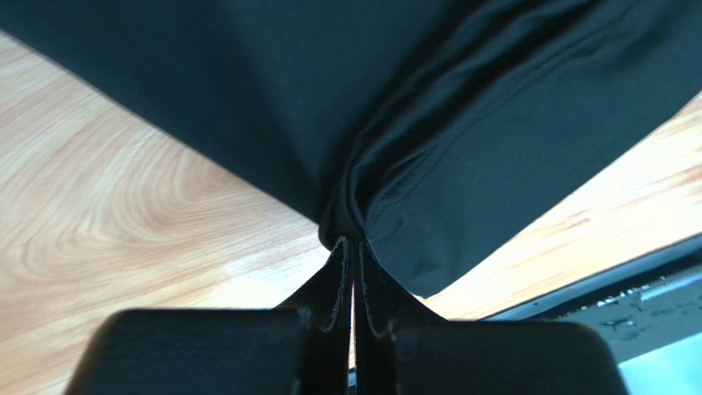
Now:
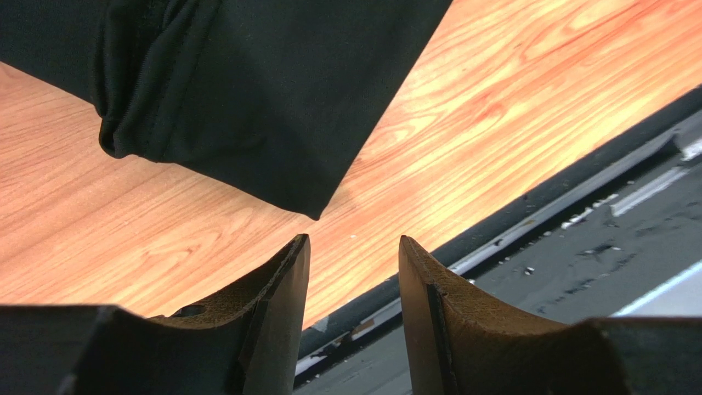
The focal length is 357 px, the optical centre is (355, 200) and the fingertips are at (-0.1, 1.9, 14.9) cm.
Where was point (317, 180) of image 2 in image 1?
[451, 273]
